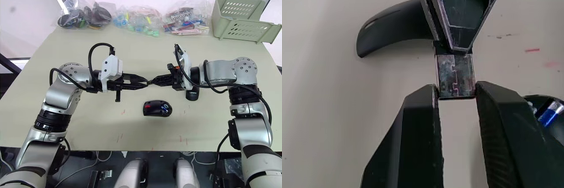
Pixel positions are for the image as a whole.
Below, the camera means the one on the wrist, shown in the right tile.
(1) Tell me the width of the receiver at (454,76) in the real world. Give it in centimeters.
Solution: 1.1 cm.
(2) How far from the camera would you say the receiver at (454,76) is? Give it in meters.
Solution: 0.099 m.
